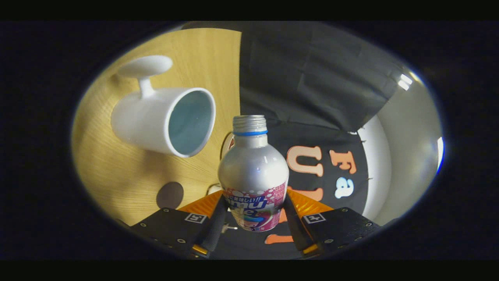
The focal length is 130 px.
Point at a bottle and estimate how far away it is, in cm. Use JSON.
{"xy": [253, 171], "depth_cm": 9.4}
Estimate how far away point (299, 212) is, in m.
0.089
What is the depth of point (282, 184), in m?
0.102
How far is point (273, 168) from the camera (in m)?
0.098
